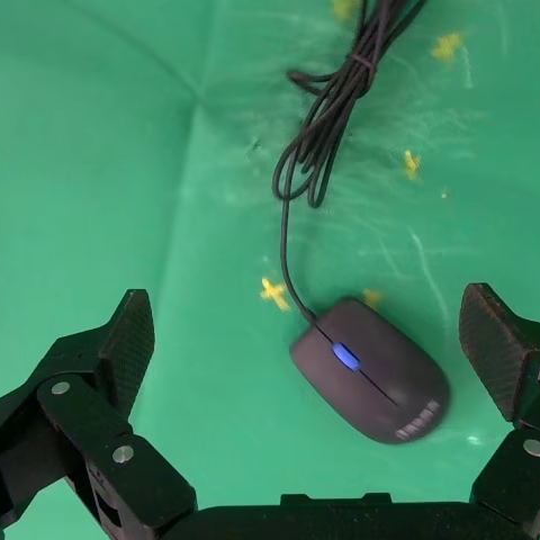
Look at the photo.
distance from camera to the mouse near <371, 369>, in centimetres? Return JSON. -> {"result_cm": 28.2}
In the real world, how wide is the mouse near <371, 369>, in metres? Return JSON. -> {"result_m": 0.061}
